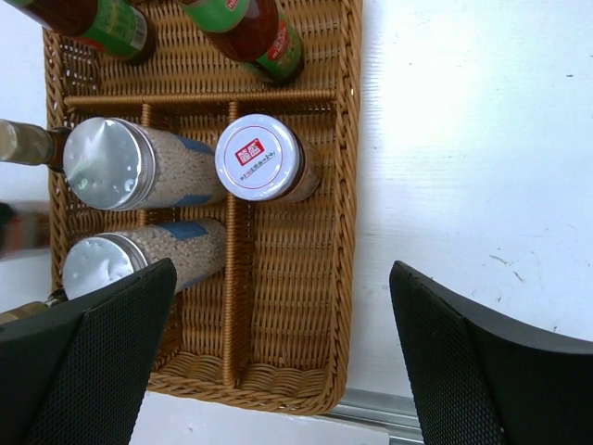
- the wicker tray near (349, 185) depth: 28 centimeters
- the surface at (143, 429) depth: 42 centimeters
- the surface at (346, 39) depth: 28 centimeters
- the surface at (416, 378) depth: 12 centimeters
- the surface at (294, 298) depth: 36 centimeters
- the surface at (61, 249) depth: 36 centimeters
